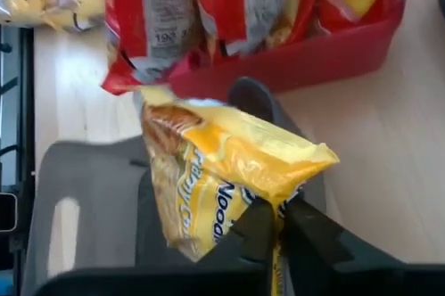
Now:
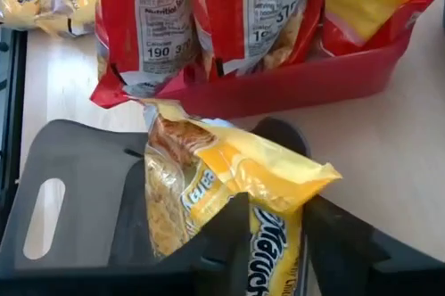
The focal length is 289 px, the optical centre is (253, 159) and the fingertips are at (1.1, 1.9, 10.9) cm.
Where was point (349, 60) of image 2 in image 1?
[345, 36]
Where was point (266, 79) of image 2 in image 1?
[267, 59]
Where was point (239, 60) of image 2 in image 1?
[241, 41]
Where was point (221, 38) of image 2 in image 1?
[224, 19]
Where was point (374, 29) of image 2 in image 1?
[368, 4]
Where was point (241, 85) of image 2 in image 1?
[244, 66]
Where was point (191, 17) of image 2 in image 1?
[194, 2]
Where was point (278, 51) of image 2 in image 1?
[278, 31]
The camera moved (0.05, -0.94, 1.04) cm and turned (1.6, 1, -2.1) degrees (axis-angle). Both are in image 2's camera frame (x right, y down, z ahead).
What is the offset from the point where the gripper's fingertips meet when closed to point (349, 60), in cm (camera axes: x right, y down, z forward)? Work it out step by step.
In image 1: (345, 36)
Lens distortion: small
Corrected for the turn = (345, 36) rotated by (-1.6, -1, 2.1) degrees = (343, 49)
Disparity in y = 49 - 60 = -11 px
Pixels from centre = 49 - 159 = -110 px
Depth = (focal length * move down - pixels from centre * move ahead) / disparity = (289 * (-0.94) - (-110) * 1.04) / (-11) = (-271.66 - (-114.4)) / (-11) = -157.26 / (-11) = 14.3 cm
Right of the camera = (x - centre x) * depth / focal length = (349 - 253) * 14.3 / 289 = 4.8 cm
Down from the camera = (y - centre y) * depth / focal length = (60 - 159) * 14.3 / 289 = -4.9 cm
From the fingertips = (right, down, depth) - fingertips = (4.8, -4.9, 14.3) - (1.1, 1.9, 10.9) = (3.7, -6.8, 3.4) cm
Would the fingertips close on that exact spot? no
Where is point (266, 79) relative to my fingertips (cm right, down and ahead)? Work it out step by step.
In image 1: (267, 59)
Lens distortion: small
Corrected for the turn = (267, 59) rotated by (-1.6, -1, 2.1) degrees = (265, 69)
Disparity in y = 69 - 79 = -10 px
Pixels from centre = 69 - 159 = -90 px
Depth = (focal length * move down - pixels from centre * move ahead) / disparity = (289 * (-0.94) - (-90) * 1.04) / (-10) = (-271.66 - (-93.6)) / (-10) = -178.06 / (-10) = 17.8 cm
Right of the camera = (x - centre x) * depth / focal length = (266 - 253) * 17.8 / 289 = 0.8 cm
Down from the camera = (y - centre y) * depth / focal length = (79 - 159) * 17.8 / 289 = -4.9 cm
From the fingertips = (right, down, depth) - fingertips = (0.8, -4.9, 17.8) - (1.1, 1.9, 10.9) = (-0.3, -6.8, 6.9) cm
Would the fingertips close on that exact spot? no
